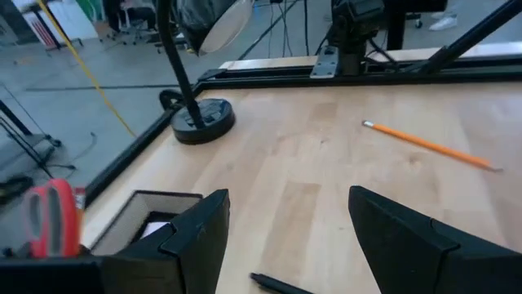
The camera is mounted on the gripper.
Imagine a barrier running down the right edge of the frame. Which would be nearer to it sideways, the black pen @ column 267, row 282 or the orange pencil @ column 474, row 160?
the orange pencil
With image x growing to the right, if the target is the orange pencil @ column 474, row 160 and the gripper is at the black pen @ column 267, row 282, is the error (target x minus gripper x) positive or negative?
positive
